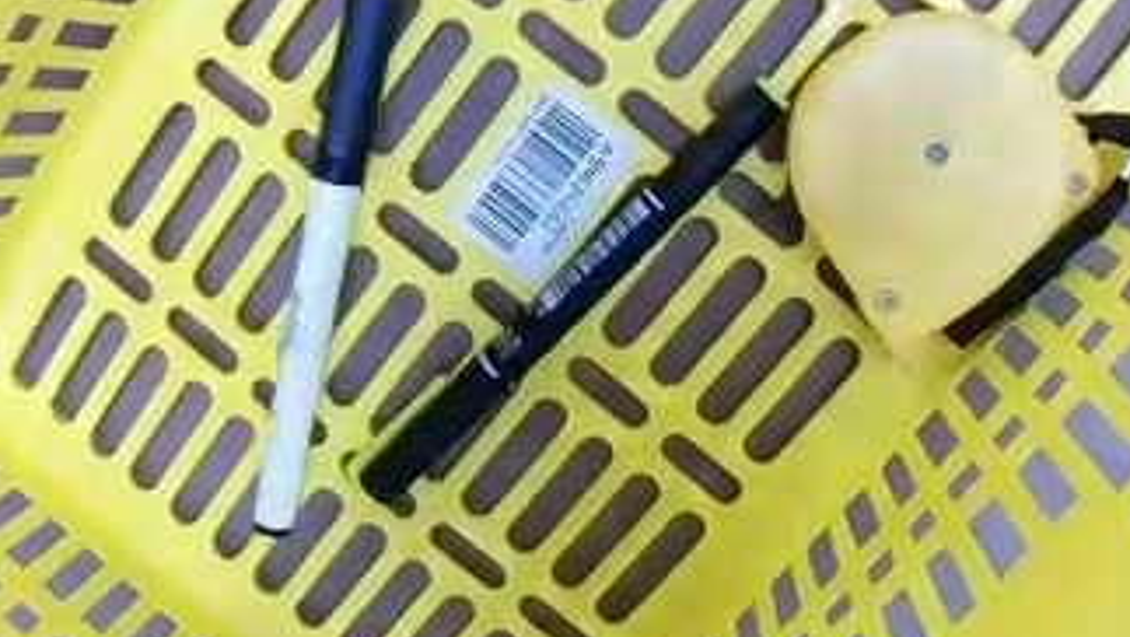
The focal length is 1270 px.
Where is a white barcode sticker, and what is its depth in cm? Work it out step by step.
Pixel: (547, 176)
Endpoints: (493, 255), (600, 113)
Size in pixels = √((600 - 493)² + (255 - 113)²) = 178 px
Real size ≈ 4.0 cm
Distance from the camera = focal length · real size / size in pixels = 1270 · 4.0 / 178 = 28.5 cm
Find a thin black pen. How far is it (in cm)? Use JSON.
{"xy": [568, 292], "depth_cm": 26.9}
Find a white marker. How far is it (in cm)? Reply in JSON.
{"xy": [313, 236], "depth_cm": 27.9}
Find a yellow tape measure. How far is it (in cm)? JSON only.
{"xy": [935, 176], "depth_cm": 22.9}
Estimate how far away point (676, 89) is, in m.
0.260
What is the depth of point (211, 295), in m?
0.302
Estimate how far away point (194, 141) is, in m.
0.290
